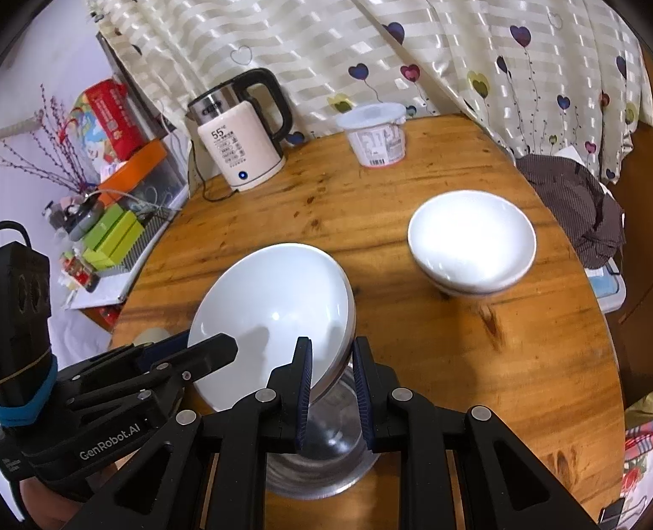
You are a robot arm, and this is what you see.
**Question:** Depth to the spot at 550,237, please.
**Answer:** about 213 mm

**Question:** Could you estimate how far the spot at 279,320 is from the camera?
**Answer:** about 179 mm

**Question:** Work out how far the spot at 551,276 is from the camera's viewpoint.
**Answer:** about 188 mm

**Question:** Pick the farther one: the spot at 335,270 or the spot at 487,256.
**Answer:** the spot at 487,256

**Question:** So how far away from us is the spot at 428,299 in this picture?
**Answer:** about 230 mm

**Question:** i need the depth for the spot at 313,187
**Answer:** about 438 mm

